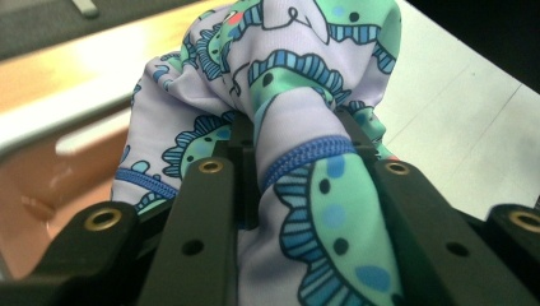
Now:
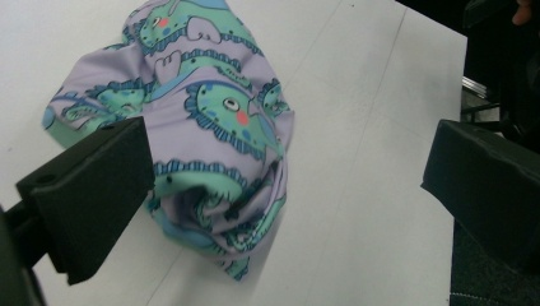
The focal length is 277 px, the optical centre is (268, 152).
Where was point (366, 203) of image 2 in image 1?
[455, 199]
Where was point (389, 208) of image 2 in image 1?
[470, 208]
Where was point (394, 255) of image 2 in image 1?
hidden
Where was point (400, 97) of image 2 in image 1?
[497, 145]
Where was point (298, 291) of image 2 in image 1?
hidden
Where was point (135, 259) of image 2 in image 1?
hidden
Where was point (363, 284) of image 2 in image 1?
hidden
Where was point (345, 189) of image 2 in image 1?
[443, 186]
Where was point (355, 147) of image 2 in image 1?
[455, 165]
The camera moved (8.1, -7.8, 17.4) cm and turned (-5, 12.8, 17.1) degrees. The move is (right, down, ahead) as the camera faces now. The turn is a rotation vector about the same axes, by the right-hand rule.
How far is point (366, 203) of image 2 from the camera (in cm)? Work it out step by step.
Match in image 1: (455, 199)
Lens distortion: small
Without the rotation = (455, 199) rotated by (5, -12.8, -17.1) degrees = (377, 129)
Disparity in y = 129 - 203 = -74 px
Pixels from centre = 129 - 152 = -23 px
Depth = (focal length × move down - pixels from centre × move ahead) / disparity = (277 × (-7.8) - (-23) × 17.4) / (-74) = (-2160.6 - (-400.2)) / (-74) = -1760.4 / (-74) = 23.8 cm
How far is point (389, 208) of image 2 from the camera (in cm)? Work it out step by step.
Match in image 1: (470, 208)
Lens distortion: small
Without the rotation = (470, 208) rotated by (5, -12.8, -17.1) degrees = (390, 133)
Disparity in y = 133 - 208 = -75 px
Pixels from centre = 133 - 152 = -19 px
Depth = (focal length × move down - pixels from centre × move ahead) / disparity = (277 × (-7.8) - (-19) × 17.4) / (-75) = (-2160.6 - (-330.6)) / (-75) = -1830 / (-75) = 24.4 cm
